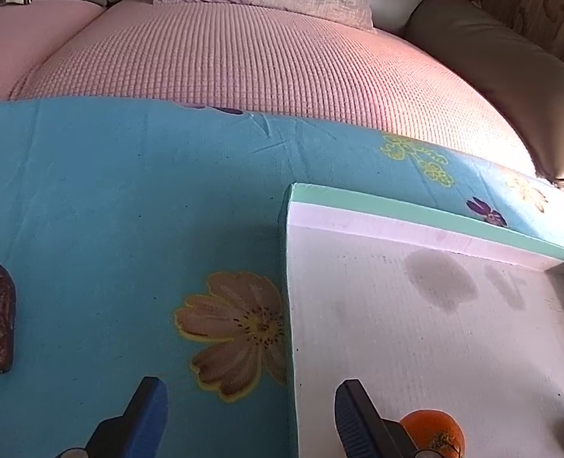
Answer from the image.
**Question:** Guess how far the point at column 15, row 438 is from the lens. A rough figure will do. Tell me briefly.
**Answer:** The camera is 11 cm from the point at column 15, row 438.

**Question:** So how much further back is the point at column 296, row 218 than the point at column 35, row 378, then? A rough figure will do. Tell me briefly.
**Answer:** That's about 10 cm.

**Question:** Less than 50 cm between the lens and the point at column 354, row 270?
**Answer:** Yep.

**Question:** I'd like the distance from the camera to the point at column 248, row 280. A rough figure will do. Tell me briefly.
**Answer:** I'd estimate 20 cm.

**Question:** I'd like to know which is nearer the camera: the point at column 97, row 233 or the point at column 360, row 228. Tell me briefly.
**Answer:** Looks like the point at column 97, row 233.

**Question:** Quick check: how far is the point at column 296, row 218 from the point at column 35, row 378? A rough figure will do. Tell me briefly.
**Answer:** Approximately 17 cm.

